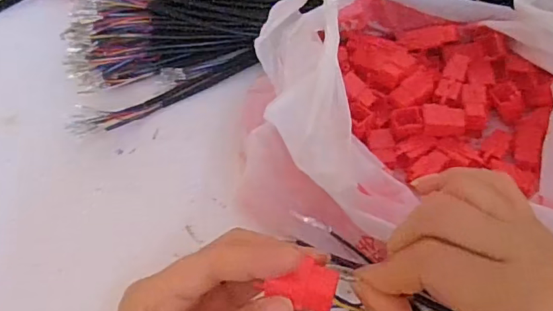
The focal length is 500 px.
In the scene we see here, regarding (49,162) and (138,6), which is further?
(138,6)

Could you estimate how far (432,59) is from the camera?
0.409 m

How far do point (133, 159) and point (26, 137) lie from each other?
10.0 cm

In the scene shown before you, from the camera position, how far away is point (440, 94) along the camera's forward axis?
37.6 cm

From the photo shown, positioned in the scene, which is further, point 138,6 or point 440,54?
point 138,6

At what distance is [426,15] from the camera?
40.2 centimetres

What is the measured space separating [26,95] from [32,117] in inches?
1.14

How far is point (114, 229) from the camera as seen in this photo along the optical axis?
0.377 metres

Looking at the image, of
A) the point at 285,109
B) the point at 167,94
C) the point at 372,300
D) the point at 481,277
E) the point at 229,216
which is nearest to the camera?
the point at 481,277

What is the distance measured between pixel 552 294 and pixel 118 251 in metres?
0.284

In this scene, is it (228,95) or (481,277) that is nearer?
(481,277)

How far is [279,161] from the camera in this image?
345 millimetres

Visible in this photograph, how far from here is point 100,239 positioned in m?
0.372

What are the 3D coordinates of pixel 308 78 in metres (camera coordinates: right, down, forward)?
(0.020, -0.048, 0.304)

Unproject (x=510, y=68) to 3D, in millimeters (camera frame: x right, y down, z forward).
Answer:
(183, -68, 381)

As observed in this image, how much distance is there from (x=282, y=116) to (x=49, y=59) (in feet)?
0.926

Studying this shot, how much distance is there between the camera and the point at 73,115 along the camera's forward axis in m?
0.440

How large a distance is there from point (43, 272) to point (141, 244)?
0.069m

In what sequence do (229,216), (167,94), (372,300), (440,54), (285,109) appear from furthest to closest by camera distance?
(167,94) → (440,54) → (229,216) → (285,109) → (372,300)

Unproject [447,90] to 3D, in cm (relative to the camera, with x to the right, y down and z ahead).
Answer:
(13.1, -5.0, 37.7)

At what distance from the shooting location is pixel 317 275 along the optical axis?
223mm

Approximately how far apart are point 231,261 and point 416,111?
21.3 centimetres

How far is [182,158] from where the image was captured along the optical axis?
40.8 centimetres
